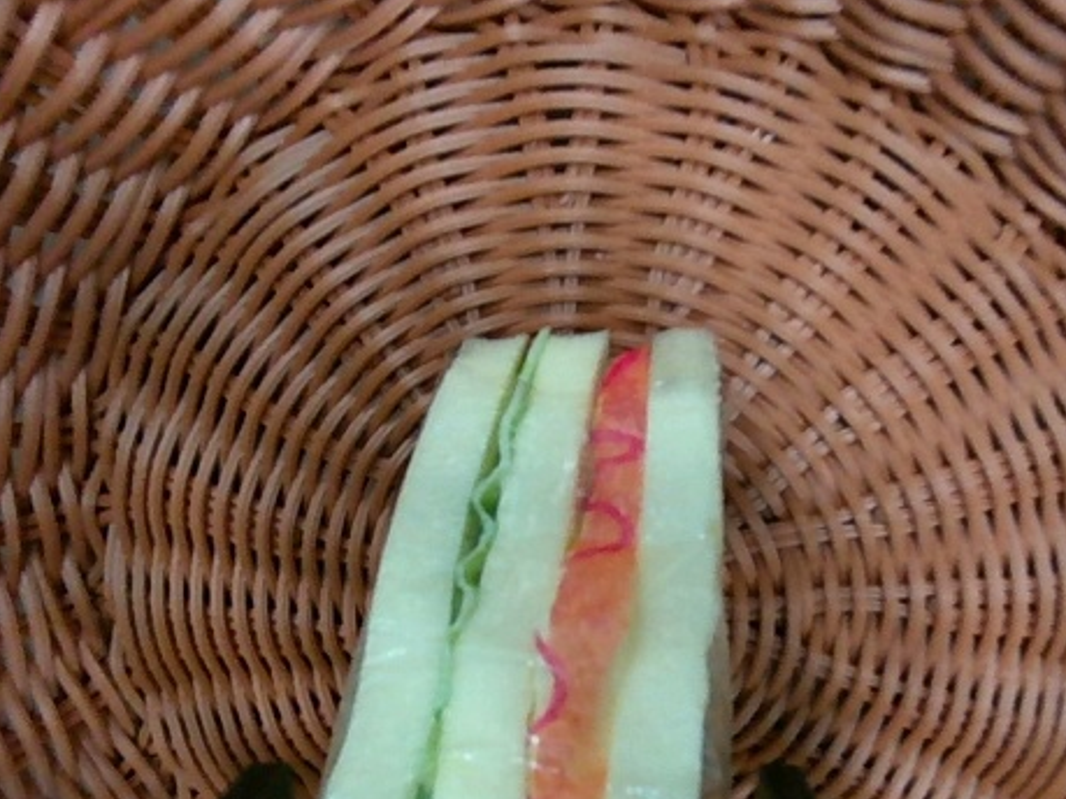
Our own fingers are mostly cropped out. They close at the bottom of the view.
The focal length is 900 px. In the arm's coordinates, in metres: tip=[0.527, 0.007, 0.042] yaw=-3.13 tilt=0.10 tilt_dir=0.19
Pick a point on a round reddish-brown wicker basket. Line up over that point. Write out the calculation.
Round reddish-brown wicker basket: at (988, 191)
Spot straight below the gripper: (531, 788)
Error right in the image ≈ 0.081 m
Error up in the image ≈ 0.105 m
Image right, in the arm's axes = (cos(yaw), sin(yaw)) = (cos(-3.13), sin(-3.13)) = (-1.000, -0.012)
Image up, in the arm's axes = (-sin(yaw), cos(yaw)) = (0.012, -1.000)
Move = error right · image right + error up · image up = 0.081 · (-1.000, -0.012) + 0.105 · (0.012, -1.000) = (-0.080, -0.106) m
New position = tip + move = (0.527, 0.007) + (-0.080, -0.106) = (0.447, -0.099) m
Distance to move = √((-0.080)² + (-0.106)²) = 0.133 m
Lined up before the move (within 0.02 m)? 0.133 ≥ 0.02, so no
